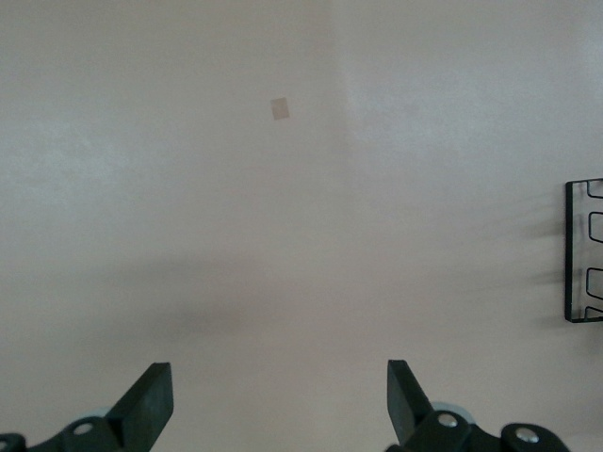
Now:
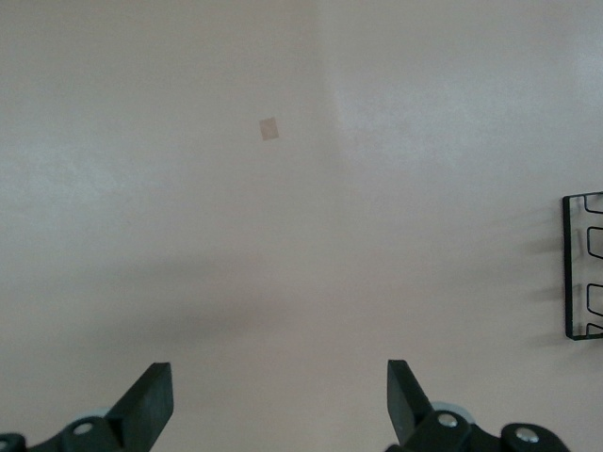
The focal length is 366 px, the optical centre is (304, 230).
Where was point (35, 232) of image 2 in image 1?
[48, 205]
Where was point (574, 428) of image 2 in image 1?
[569, 409]
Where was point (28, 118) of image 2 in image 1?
[43, 92]
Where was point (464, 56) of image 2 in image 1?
[474, 40]
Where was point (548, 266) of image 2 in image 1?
[550, 250]
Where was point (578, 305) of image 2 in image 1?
[578, 289]
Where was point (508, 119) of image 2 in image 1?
[514, 104]
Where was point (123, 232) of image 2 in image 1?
[135, 207]
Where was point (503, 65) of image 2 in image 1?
[511, 50]
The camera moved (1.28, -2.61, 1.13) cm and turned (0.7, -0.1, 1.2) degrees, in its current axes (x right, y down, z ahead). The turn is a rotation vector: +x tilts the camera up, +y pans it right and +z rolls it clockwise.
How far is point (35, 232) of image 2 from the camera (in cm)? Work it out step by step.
Same point in image 1: (48, 205)
Lens distortion: small
Without the rotation = (48, 205) rotated by (-0.7, 0.1, -1.2) degrees = (49, 215)
Disparity in y = 215 − 232 = -17 px
Pixels from centre = 215 − 230 = -15 px
Depth = (focal length × move down − pixels from centre × move ahead) ÷ disparity = (366 × (-2.61) − (-15) × 1.13) ÷ (-17) = (-955.26 − (-16.95)) ÷ (-17) = -938.31 ÷ (-17) = 55.2 cm
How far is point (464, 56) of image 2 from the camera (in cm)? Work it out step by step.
Same point in image 1: (474, 40)
Lens distortion: small
Without the rotation = (474, 40) rotated by (-0.7, 0.1, -1.2) degrees = (470, 42)
Disparity in y = 42 − 56 = -14 px
Pixels from centre = 42 − 230 = -188 px
Depth = (focal length × move down − pixels from centre × move ahead) ÷ disparity = (366 × (-2.61) − (-188) × 1.13) ÷ (-14) = (-955.26 − (-212.44)) ÷ (-14) = -742.82 ÷ (-14) = 53.1 cm
